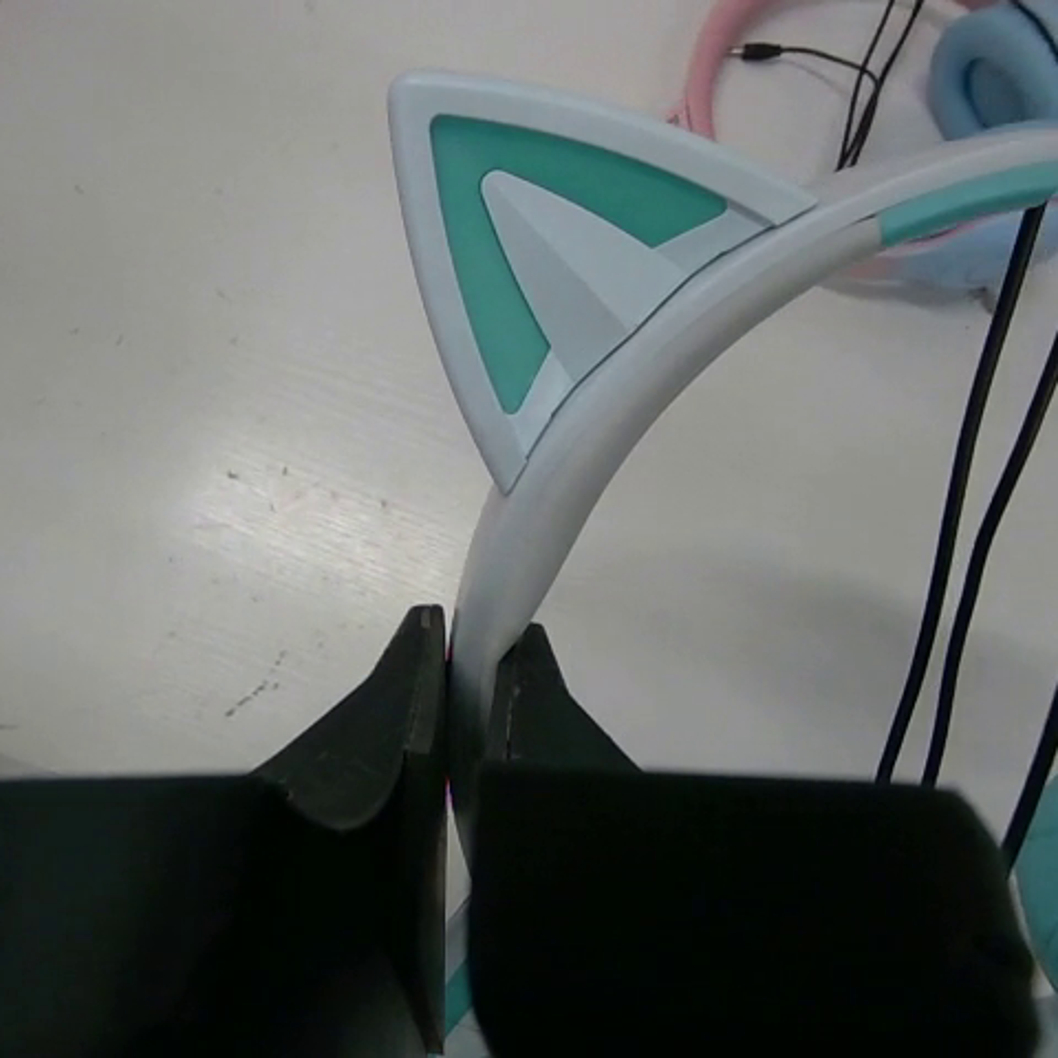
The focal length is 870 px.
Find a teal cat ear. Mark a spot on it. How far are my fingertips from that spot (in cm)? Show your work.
Where the fingertips would meet: pixel (480, 634), depth ≈ 14.9 cm
Teal cat ear: pixel (563, 214), depth ≈ 10.5 cm
Ahead = object depth - fingertip depth = 10.5 - 14.9 = -4.4 cm
Right of the fingertips ≈ 1.2 cm
Down from the fingertips ≈ -5.6 cm
Total distance = √(ahead² + right² + down²) = √((-4.4)² + 1.2² + (-5.6)²) = 7.2 cm
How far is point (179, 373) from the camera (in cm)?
42.7
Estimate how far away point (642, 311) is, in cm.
10.8
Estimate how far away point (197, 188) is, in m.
0.440
